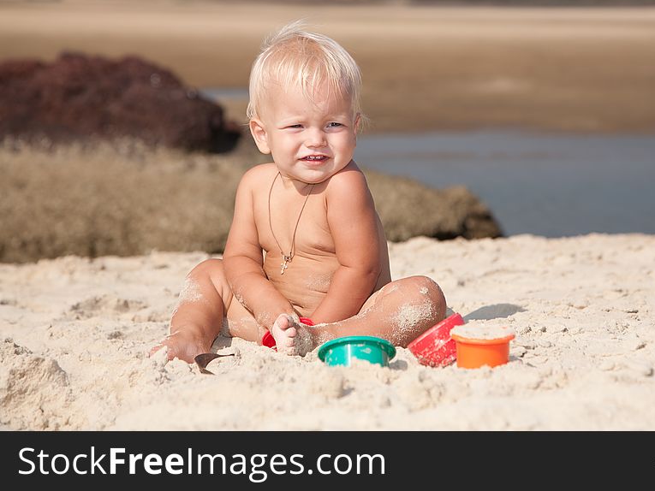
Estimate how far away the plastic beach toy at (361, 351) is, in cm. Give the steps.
Edges: (317, 350), (396, 351)
True span ≈ 23.2 cm
Apparent span = √((396 − 317)² + (351 − 350)²) = 79 px
Focal length ≈ 940 px
Depth = focal length × true span / apparent span = 940 × 23.2 / 79 = 276.1 cm
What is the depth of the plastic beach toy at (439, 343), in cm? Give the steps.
Edges: (414, 356), (464, 320)
True span ≈ 19.0 cm
Apparent span = √((464 − 414)² + (356 − 320)²) = 62 px
Depth = focal length × true span / apparent span = 940 × 19.0 / 62 = 288.1 cm
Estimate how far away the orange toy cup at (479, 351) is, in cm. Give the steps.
Edges: (452, 338), (513, 338)
True span ≈ 17.8 cm
Apparent span = 513 − 452 = 61 px
Depth = focal length × true span / apparent span = 940 × 17.8 / 61 = 274.3 cm
